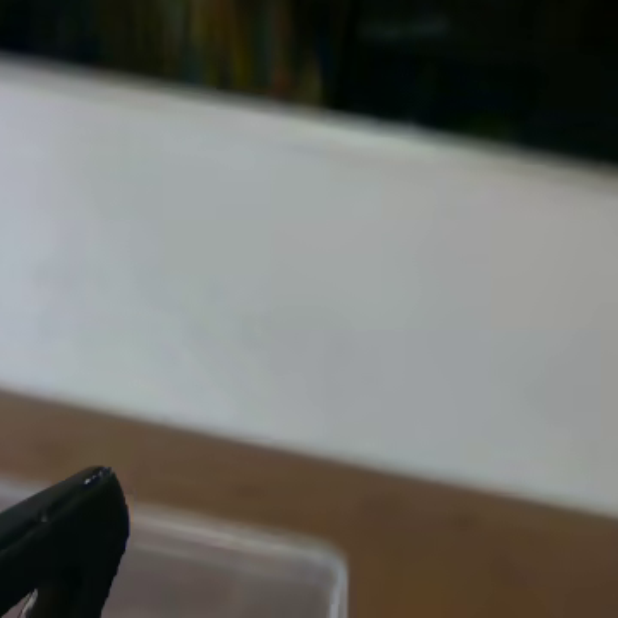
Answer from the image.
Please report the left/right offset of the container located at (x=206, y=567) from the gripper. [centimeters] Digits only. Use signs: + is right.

-10

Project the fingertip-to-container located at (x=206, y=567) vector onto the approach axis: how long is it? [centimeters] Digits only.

16

